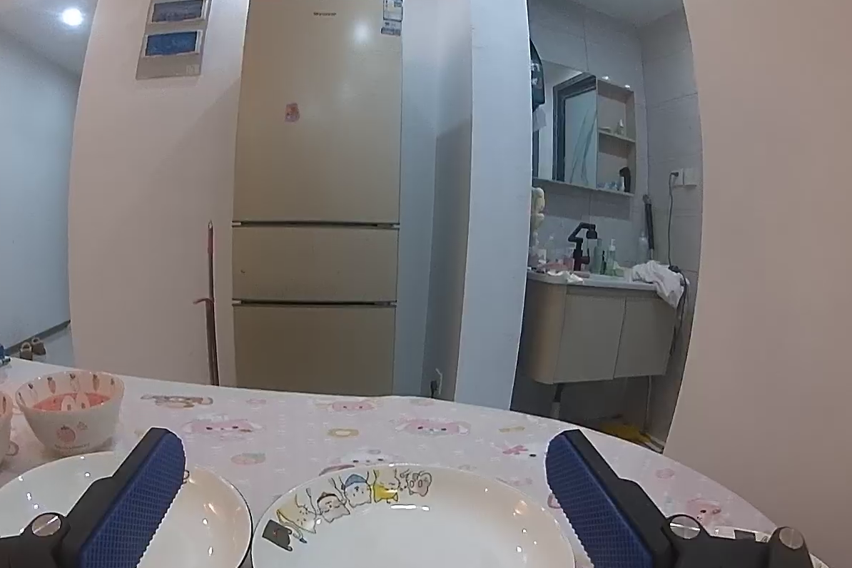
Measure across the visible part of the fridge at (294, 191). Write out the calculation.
Actual size ≈ 51.0 cm
Edges: (235, 190), (398, 194)
Apparent size = √((398 − 235)² + (194 − 190)²) = 163 px
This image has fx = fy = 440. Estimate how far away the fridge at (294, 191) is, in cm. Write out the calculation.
Depth = focal length × actual size ÷ apparent size = 440 × 51.0 ÷ 163 = 137.7 cm
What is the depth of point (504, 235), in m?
1.480
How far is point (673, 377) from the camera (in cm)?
176.6
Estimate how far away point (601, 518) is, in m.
0.075
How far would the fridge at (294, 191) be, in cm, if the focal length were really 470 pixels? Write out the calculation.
Depth = focal length × actual size ÷ apparent size = 470 × 51.0 ÷ 163 = 147.1 cm
